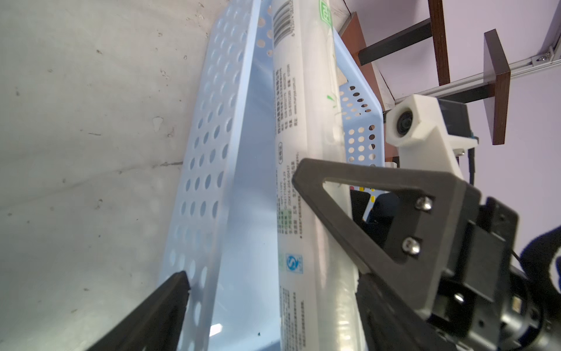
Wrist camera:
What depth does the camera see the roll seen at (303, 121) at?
About 12.0 cm.
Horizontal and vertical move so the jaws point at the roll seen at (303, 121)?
1.7 cm to the right, 6.0 cm up.
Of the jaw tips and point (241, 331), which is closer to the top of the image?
The jaw tips.
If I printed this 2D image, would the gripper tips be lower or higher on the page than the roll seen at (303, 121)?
Lower.
